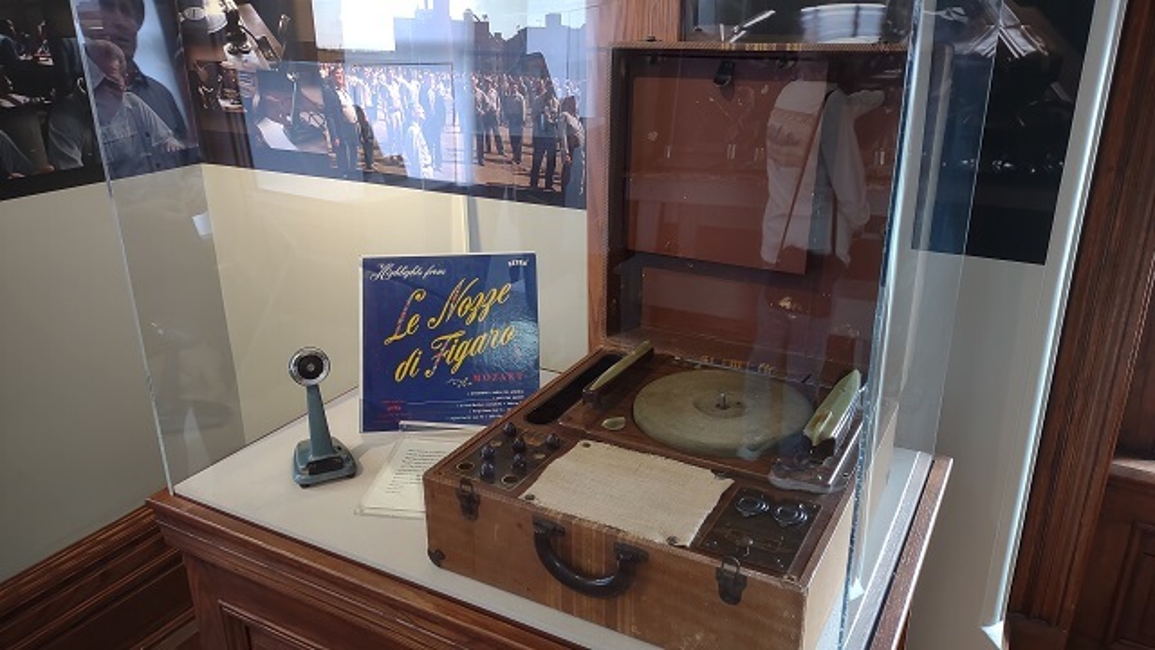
What is the longest measurement of the turntable platter? Use a full sentence.
From one end to the other, the turntable platter is roughly 29 centimetres.
How long is the vintage microphone please? Use a full sentence.
The span of the vintage microphone along its longest direction is 23 centimetres.
Sanity check: how long is the black carrying handle really? Use a full sentence.
The real-world length of the black carrying handle comes to approximately 14 centimetres.
